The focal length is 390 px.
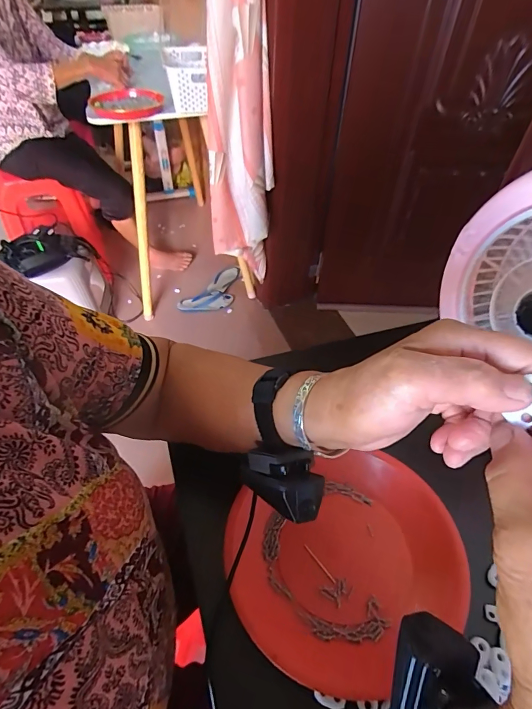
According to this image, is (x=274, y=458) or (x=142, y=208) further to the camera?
(x=142, y=208)

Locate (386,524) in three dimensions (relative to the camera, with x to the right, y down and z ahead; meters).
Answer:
(0.112, 0.158, 0.348)

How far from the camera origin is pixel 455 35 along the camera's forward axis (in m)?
1.185

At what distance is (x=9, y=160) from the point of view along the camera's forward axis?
1407 mm

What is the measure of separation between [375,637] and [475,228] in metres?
0.392

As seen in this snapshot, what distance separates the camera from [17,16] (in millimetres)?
1315

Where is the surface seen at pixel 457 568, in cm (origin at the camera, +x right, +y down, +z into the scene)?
(16.0, 18.0, 31.2)

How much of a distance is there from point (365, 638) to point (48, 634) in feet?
0.755

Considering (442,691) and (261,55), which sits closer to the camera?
(442,691)

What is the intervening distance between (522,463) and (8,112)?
1.751 meters

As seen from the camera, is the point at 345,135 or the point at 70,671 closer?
the point at 70,671

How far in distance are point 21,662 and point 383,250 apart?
5.598 ft

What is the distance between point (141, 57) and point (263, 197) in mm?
911

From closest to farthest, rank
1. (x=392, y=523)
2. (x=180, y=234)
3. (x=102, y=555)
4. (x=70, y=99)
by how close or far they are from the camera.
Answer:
(x=102, y=555)
(x=392, y=523)
(x=70, y=99)
(x=180, y=234)

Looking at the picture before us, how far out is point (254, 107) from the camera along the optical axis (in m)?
1.138

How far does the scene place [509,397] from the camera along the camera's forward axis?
0.570ft

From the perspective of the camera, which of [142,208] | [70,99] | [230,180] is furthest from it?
[70,99]

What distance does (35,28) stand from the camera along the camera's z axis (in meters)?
1.407

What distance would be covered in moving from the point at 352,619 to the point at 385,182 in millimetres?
1547

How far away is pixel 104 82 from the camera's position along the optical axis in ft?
4.594

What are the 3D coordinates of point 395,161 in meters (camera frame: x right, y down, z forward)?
(0.474, -0.698, 1.459)

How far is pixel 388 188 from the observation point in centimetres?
153.1

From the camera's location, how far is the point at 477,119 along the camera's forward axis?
1236 millimetres
